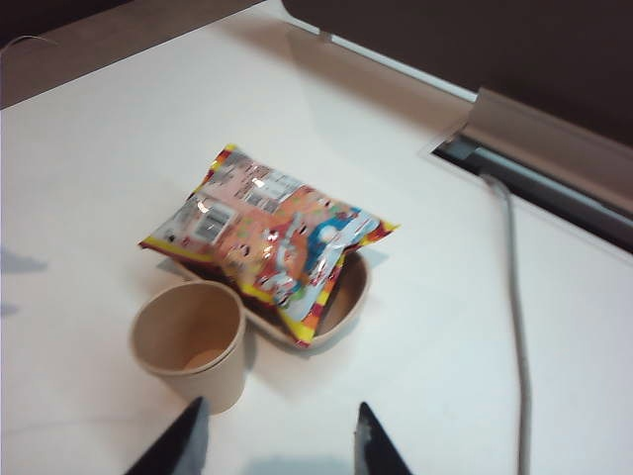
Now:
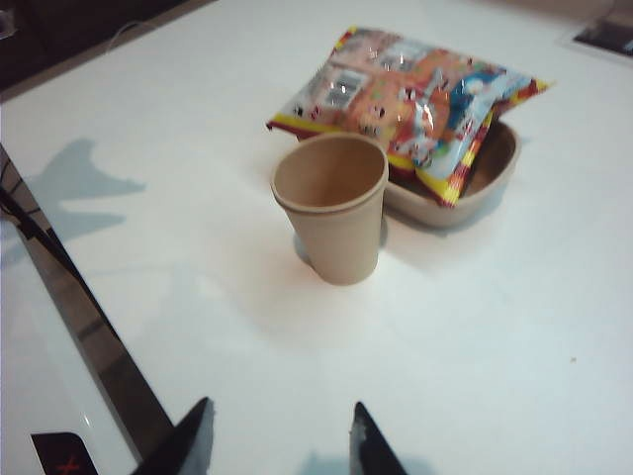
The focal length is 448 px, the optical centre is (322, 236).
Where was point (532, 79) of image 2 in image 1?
[380, 222]
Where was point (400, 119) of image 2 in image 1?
[264, 256]
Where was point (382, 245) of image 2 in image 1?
[249, 368]
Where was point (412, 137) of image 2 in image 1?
[276, 273]
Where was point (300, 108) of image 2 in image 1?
[172, 235]
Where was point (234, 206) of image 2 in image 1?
[105, 321]
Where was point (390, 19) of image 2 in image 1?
[277, 113]
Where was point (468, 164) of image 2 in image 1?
[323, 303]
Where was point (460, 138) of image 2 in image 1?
[314, 283]
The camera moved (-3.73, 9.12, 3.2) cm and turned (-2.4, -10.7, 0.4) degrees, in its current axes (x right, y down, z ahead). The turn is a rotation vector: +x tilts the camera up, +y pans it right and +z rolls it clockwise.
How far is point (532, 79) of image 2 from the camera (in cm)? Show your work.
In image 1: (380, 222)
Lens distortion: small
Corrected for the turn = (380, 222) rotated by (2.4, 10.7, -0.4) degrees = (468, 201)
Parallax in y = 201 - 79 = 122 px
Pixels from centre = 201 - 236 = -35 px
Depth = (focal length * move down - pixels from centre * move ahead) / parallax = (448 * 9.12 - (-35) * 3.2) / 122 = (4085.76 - (-112)) / 122 = 4197.76 / 122 = 34.4 cm
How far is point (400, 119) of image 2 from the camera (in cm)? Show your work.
In image 1: (264, 256)
Lens distortion: small
Corrected for the turn = (264, 256) rotated by (2.4, 10.7, -0.4) degrees = (348, 237)
Parallax in y = 237 - 119 = 118 px
Pixels from centre = 237 - 236 = 1 px
Depth = (focal length * move down - pixels from centre * move ahead) / parallax = (448 * 9.12 - 1 * 3.2) / 118 = (4085.76 - 3.2) / 118 = 4082.56 / 118 = 34.6 cm
